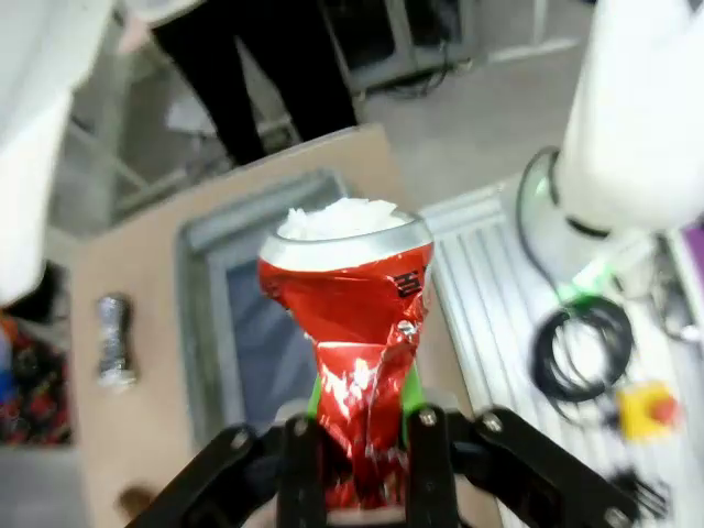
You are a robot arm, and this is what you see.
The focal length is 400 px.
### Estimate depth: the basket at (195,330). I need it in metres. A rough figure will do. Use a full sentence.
The basket at (195,330) is at a depth of 0.44 m.

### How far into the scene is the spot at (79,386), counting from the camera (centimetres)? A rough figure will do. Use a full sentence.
The spot at (79,386) lies at roughly 53 cm from the camera.

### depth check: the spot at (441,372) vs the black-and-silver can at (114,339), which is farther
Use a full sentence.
Seen from the camera, of the spot at (441,372) and the black-and-silver can at (114,339) the further one is the black-and-silver can at (114,339).

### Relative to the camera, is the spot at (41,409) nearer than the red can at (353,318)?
no

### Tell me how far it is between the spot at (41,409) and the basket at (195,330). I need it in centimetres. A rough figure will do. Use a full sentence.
As the crow flies, the spot at (41,409) to the basket at (195,330) is 69 cm.

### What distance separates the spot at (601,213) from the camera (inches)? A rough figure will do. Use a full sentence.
Along the camera's viewing axis, the spot at (601,213) is 14 in out.

